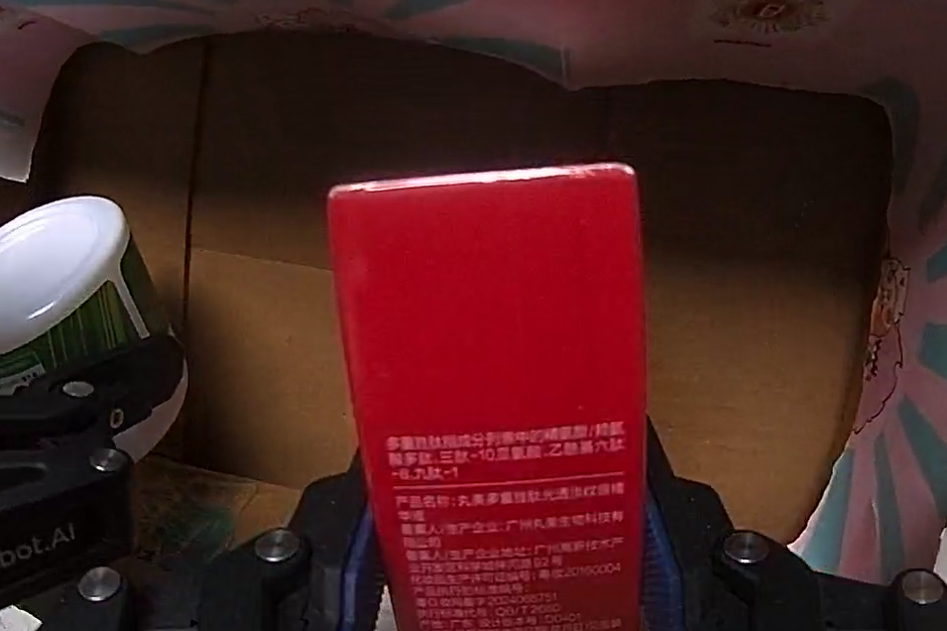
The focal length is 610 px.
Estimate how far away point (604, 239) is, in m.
0.078
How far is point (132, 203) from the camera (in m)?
0.190
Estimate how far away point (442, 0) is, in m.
0.123
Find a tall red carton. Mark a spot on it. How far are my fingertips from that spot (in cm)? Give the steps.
Where the fingertips would meet: pixel (511, 444), depth ≈ 12.9 cm
Tall red carton: pixel (501, 424), depth ≈ 8.1 cm
Ahead = object depth - fingertip depth = 8.1 - 12.9 = -4.8 cm
Right of the fingertips ≈ -0.2 cm
Down from the fingertips ≈ -1.6 cm
Total distance = √(ahead² + right² + down²) = √((-4.8)² + (-0.2)² + (-1.6)²) = 5.1 cm
